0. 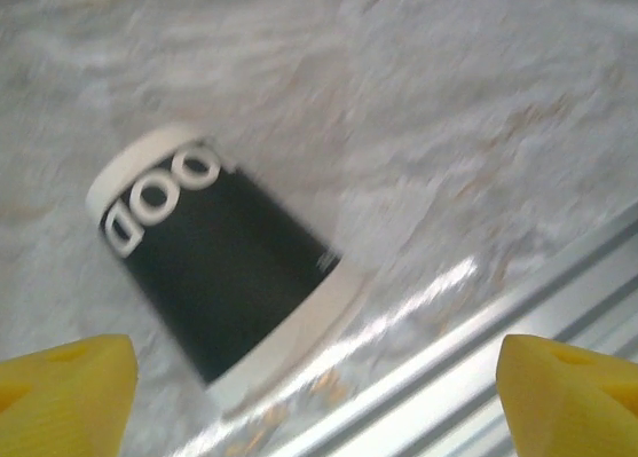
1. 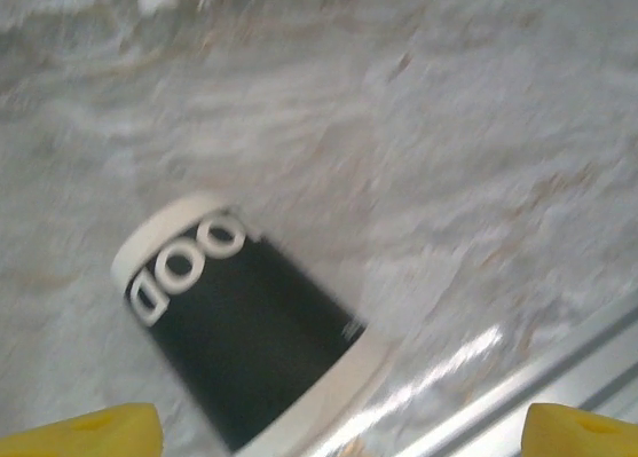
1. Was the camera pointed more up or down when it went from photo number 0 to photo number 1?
up
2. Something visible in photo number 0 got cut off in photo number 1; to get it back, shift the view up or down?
down
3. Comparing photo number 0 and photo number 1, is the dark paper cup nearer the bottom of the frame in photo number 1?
yes
